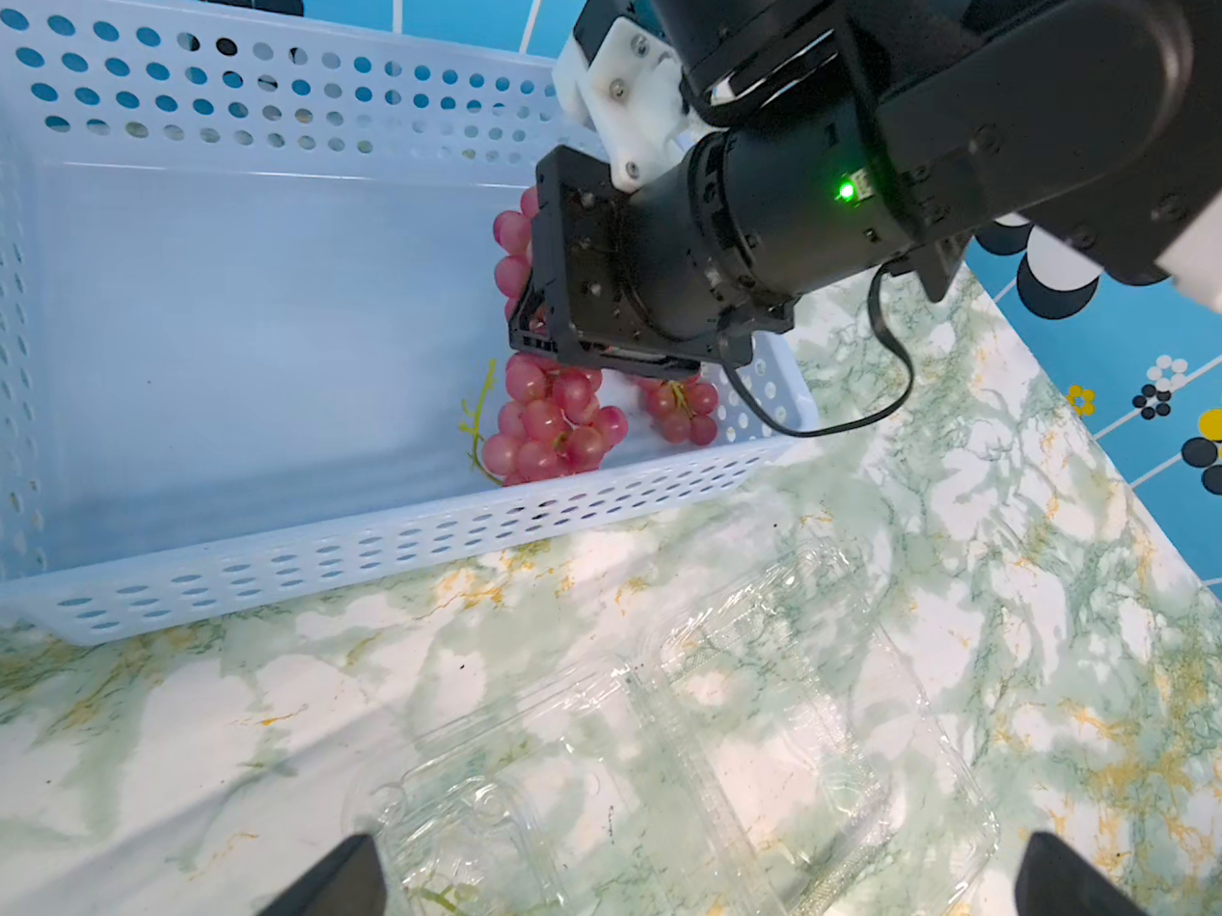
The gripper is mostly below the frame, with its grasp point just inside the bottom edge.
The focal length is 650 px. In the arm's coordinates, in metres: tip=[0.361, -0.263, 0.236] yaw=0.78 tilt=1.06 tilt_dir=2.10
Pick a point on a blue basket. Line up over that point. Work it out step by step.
Blue basket: pixel (234, 557)
Going straight down, the gripper lands at: (471, 898)
Gap right in the image ≈ -0.104 m
Gap up in the image ≈ 0.093 m
Image right, in the arm's axes = (cos(yaw), sin(yaw)) = (cos(0.78), sin(0.78)) = (0.711, 0.703)
Image up, in the arm's axes = (-sin(yaw), cos(yaw)) = (-0.703, 0.711)
Move = gap right × image right + gap up × image up = -0.104 × (0.711, 0.703) + 0.093 × (-0.703, 0.711) = (-0.139, -0.007) m
Target = tip + move = (0.361, -0.263) + (-0.139, -0.007) = (0.222, -0.270) m
Distance to move = √((-0.139)² + (-0.007)²) = 0.139 m
Lined up before the move (within 0.02 m)? 0.139 ≥ 0.02, so no
